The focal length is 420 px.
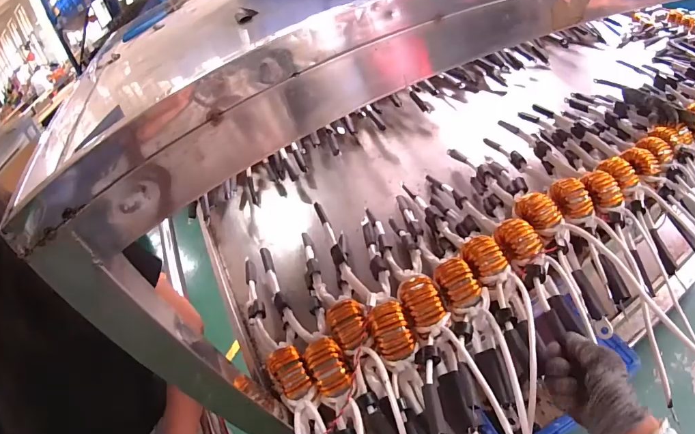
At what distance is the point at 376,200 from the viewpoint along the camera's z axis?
0.726m

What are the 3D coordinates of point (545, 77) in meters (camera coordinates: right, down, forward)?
(0.450, -0.344, 0.877)

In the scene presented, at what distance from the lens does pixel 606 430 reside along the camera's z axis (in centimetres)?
27.3

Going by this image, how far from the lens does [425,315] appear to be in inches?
17.81

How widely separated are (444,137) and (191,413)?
0.685 metres

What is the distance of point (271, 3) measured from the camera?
39.9 cm

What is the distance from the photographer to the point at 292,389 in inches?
17.20

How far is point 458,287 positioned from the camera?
1.508 ft

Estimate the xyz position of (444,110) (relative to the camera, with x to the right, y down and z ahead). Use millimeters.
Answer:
(220, -255, 956)

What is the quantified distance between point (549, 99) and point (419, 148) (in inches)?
12.35

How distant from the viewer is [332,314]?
48.7cm

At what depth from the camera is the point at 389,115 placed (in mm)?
915

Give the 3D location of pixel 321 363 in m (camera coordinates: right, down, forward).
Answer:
(-0.031, 0.158, 0.440)

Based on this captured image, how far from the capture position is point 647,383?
42.54 inches
